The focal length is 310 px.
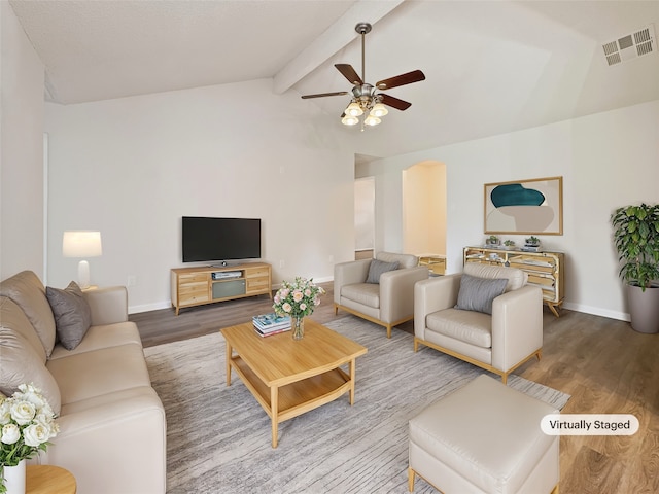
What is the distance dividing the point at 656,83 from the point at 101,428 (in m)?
5.55

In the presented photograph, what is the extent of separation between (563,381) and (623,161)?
122 inches

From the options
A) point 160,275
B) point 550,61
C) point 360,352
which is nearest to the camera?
point 360,352

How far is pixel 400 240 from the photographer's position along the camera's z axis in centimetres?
697

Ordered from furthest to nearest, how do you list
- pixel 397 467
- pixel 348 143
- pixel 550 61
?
1. pixel 348 143
2. pixel 550 61
3. pixel 397 467

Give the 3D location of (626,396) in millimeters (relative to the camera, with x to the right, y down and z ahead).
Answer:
(2165, 1092, 2268)

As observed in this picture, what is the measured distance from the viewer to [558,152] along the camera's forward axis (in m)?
4.42

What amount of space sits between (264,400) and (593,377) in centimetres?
264

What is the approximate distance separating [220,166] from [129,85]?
1527 mm

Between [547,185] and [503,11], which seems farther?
[547,185]

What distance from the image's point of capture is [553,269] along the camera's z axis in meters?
4.14

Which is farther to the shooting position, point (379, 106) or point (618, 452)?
point (379, 106)

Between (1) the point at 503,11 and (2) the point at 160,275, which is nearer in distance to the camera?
(1) the point at 503,11

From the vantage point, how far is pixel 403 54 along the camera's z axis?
4023mm

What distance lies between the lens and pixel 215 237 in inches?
187

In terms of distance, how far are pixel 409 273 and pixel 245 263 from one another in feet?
9.26

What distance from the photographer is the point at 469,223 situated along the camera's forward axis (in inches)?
220

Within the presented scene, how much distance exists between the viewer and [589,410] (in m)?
2.13

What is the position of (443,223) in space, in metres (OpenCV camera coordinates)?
(3.06, -0.62, 8.38)

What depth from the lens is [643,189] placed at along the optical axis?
3730mm

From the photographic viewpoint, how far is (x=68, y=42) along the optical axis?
8.05 ft

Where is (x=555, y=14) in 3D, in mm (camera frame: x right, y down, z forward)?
(2159, -2218, 2973)

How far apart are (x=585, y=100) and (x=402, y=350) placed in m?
3.86
